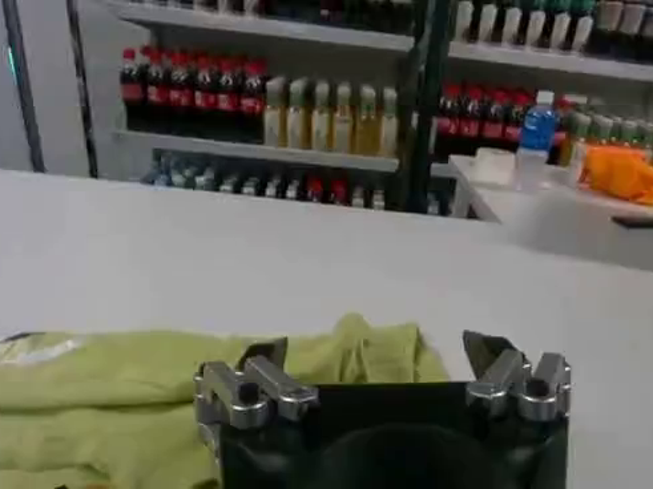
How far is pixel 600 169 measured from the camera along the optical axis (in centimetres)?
93.9

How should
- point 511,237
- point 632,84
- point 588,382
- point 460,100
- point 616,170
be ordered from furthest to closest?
1. point 632,84
2. point 460,100
3. point 616,170
4. point 511,237
5. point 588,382

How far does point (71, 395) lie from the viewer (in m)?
0.297

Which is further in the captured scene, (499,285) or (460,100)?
(460,100)

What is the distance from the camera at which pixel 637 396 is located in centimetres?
32.5

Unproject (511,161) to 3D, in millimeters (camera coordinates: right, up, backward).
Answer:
(471, 211, -1083)

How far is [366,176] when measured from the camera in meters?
1.599

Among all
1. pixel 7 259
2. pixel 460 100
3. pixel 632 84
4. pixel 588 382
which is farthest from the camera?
pixel 632 84

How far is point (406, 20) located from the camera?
50.96 inches

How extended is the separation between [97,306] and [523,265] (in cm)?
48.2

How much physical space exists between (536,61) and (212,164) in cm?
112.8

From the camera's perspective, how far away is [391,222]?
662mm

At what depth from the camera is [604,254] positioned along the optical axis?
0.613m

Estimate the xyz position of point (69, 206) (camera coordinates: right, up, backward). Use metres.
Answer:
(-0.344, 0.050, -0.625)

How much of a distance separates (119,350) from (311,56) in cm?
146.1

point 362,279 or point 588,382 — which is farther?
point 362,279

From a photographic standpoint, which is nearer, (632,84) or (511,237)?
(511,237)

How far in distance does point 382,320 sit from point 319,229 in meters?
0.232

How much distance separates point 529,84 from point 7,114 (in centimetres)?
216.9

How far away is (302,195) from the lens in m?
1.484

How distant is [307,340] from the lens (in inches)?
14.61

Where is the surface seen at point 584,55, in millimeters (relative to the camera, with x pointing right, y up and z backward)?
(781, 574, -1266)

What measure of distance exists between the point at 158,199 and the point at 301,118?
31.11 inches
